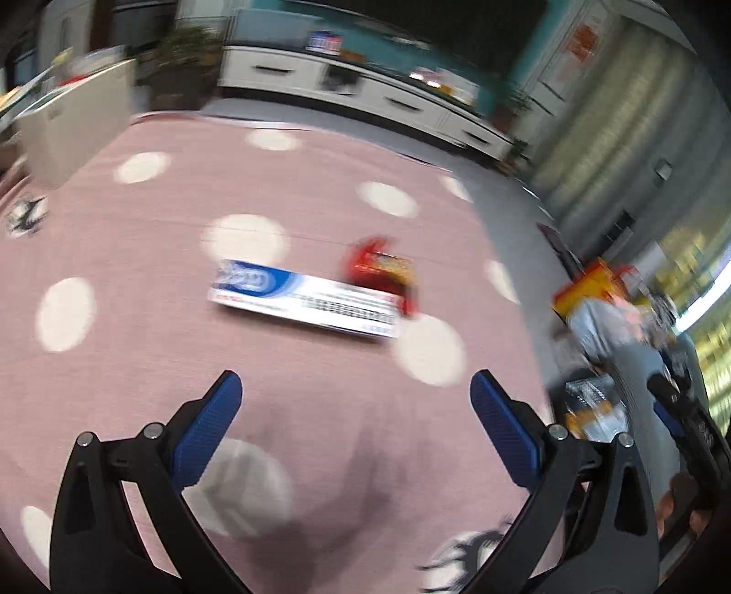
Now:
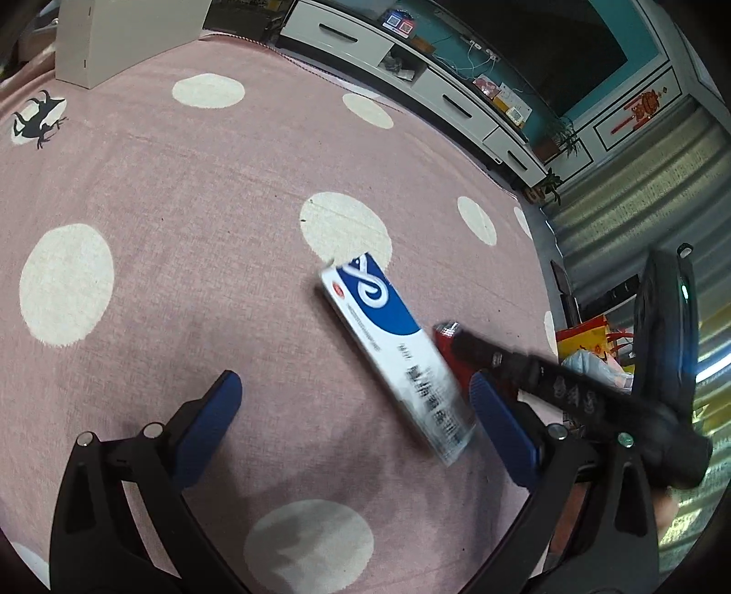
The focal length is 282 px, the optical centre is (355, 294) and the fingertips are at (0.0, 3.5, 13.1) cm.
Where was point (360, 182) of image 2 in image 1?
[261, 199]
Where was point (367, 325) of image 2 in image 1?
[263, 302]
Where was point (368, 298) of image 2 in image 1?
[253, 286]
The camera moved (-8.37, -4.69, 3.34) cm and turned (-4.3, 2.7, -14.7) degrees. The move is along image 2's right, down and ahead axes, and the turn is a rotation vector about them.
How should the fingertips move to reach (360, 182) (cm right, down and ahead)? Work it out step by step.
Match in image 1: (261, 199)
Lens distortion: too large to triangulate
Depth ≈ 22.1 cm
Right of the camera ≈ 0.5 cm
Down from the camera ≈ -9.3 cm
Offset = (right, down, depth) - fingertips = (0.5, -9.3, 22.1) - (0.0, 3.5, 13.1) = (0.5, -12.8, 9.0) cm
Between the fingers? no
